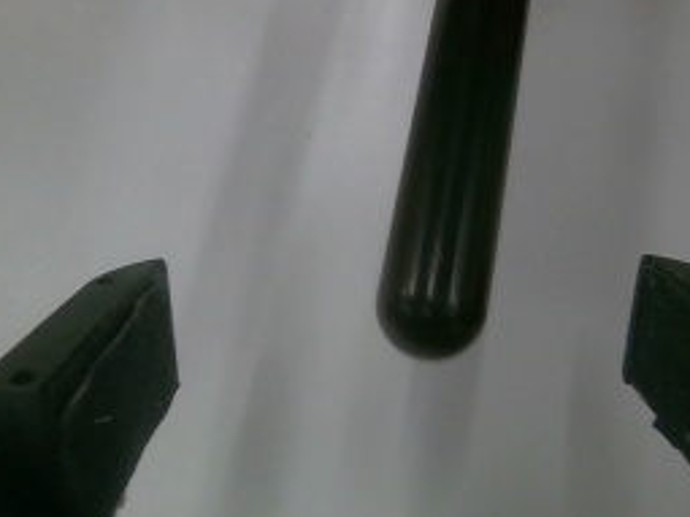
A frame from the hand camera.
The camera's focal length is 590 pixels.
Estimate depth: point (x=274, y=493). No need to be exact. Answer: Approx. 15 centimeters.
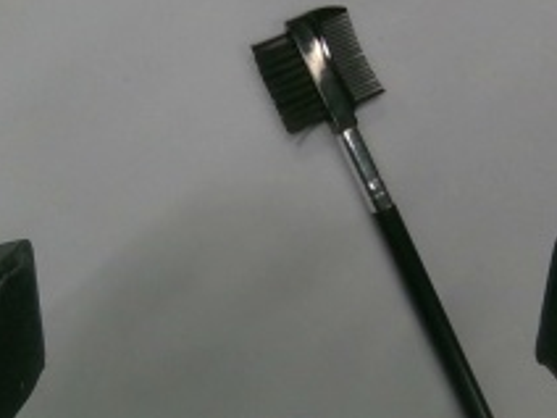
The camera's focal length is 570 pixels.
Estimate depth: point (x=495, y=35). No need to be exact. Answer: Approx. 15 centimeters.
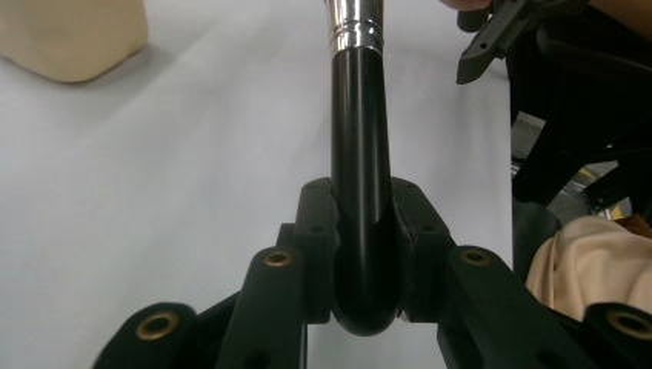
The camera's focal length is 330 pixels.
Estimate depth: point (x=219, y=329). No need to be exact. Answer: Approx. 6 centimeters.
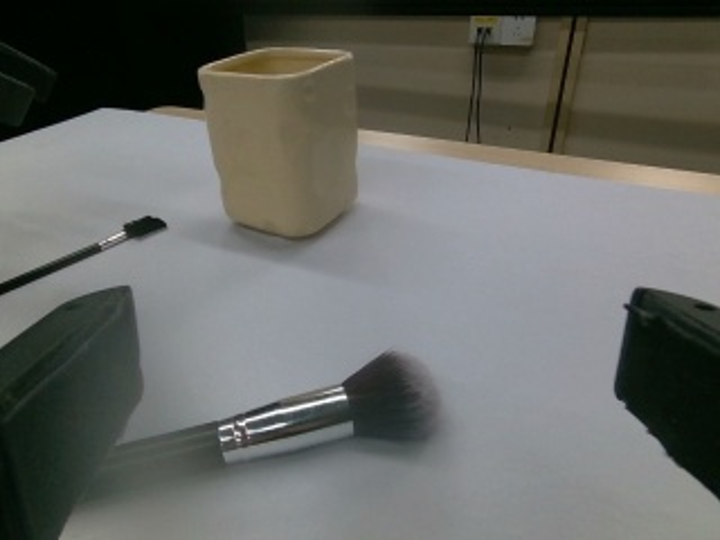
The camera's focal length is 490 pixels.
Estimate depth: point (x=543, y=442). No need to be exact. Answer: Approx. 20 centimeters.
